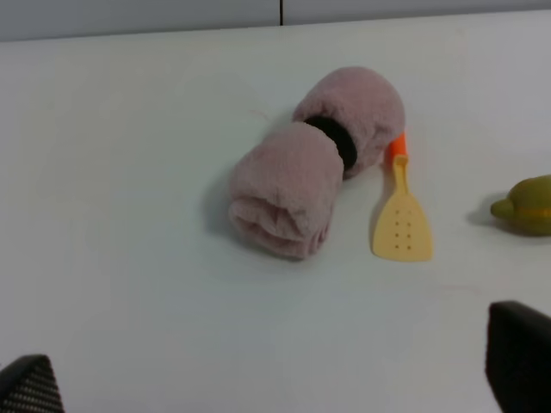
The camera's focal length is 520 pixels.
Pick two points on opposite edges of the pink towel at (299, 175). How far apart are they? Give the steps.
True size ~ 18.7 cm
Endpoints: (254, 240), (373, 72)
Size in pixels = sqrt((373 - 254)**2 + (240 - 72)**2) = 206 px
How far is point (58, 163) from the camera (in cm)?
50.5
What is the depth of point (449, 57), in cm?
60.1
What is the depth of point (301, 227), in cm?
39.3
